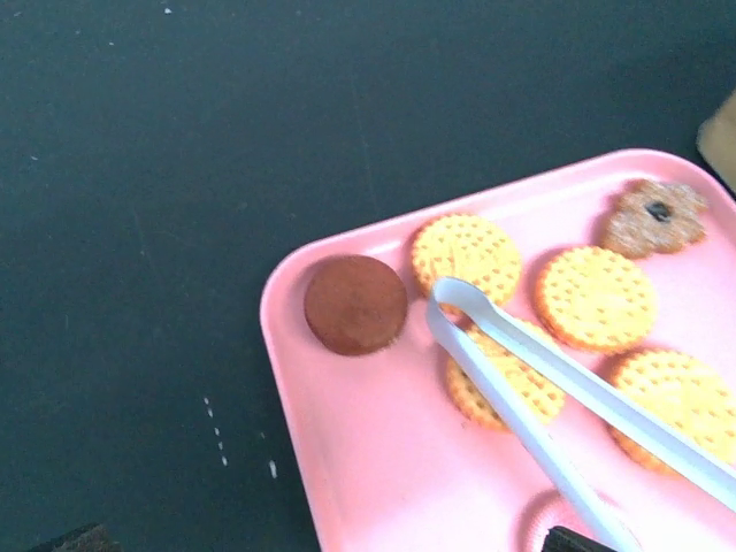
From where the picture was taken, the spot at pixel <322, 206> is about 25.8 centimeters away.
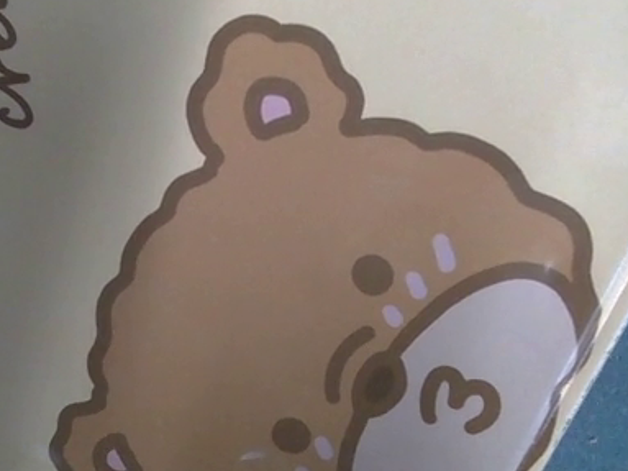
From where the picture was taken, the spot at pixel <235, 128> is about 12.4 centimeters away.
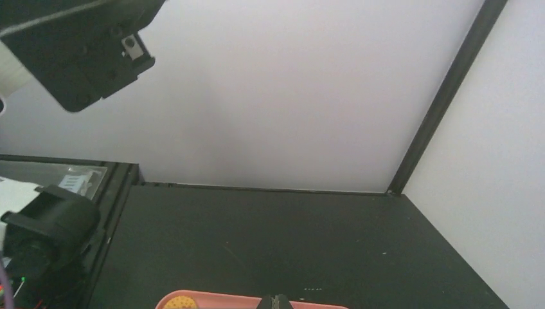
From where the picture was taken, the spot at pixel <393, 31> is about 60.0 centimeters away.
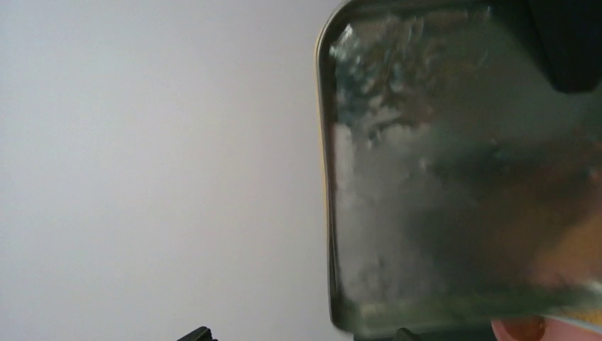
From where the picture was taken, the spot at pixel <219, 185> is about 43.5 centimeters away.
